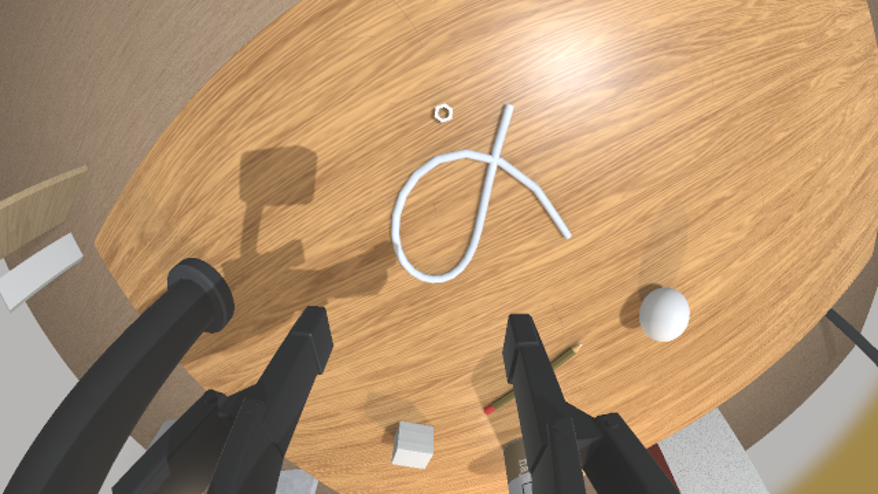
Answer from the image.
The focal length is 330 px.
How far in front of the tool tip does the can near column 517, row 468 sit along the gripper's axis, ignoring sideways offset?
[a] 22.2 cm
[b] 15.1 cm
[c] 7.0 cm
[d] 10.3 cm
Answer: d
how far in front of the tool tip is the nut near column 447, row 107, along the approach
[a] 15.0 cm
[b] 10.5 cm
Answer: a
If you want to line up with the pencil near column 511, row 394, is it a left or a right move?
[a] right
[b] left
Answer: a
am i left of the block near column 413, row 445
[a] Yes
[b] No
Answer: b
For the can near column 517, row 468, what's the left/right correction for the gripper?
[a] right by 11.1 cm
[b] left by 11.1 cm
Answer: a
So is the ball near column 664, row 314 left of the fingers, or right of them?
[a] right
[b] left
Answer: a
